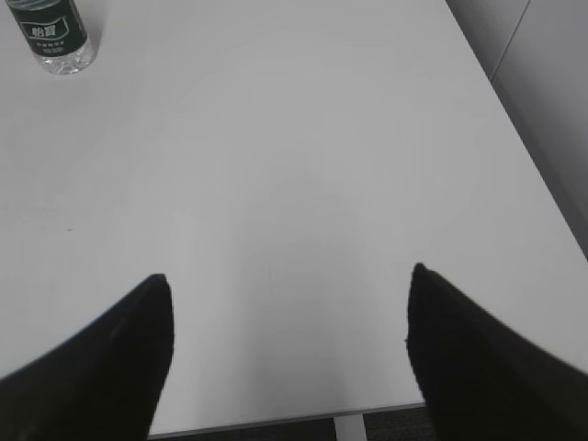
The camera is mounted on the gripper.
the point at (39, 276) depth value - 358 millimeters
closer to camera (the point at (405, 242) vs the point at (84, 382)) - the point at (84, 382)
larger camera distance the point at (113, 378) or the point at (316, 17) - the point at (316, 17)
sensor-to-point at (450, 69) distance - 534 millimeters
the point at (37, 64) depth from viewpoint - 503 millimeters
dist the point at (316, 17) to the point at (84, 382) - 581 millimeters
